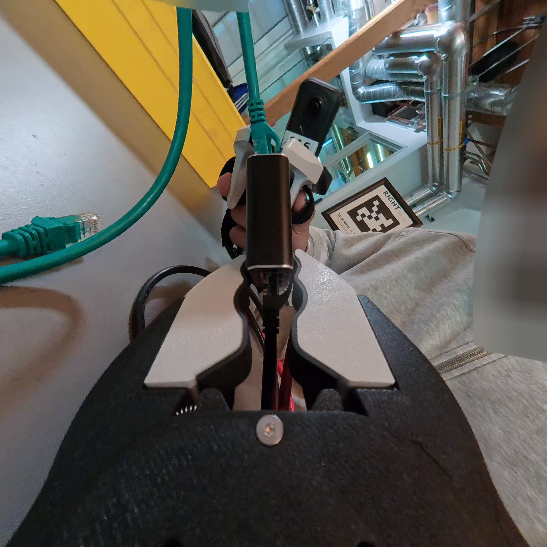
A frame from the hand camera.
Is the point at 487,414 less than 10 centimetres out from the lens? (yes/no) No.
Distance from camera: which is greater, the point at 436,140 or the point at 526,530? The point at 436,140.
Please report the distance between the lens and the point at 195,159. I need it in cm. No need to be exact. 36 centimetres.
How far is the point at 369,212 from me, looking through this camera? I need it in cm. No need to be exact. 91 centimetres.
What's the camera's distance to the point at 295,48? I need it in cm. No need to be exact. 470 centimetres.
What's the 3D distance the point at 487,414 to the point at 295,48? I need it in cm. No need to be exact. 653 centimetres.
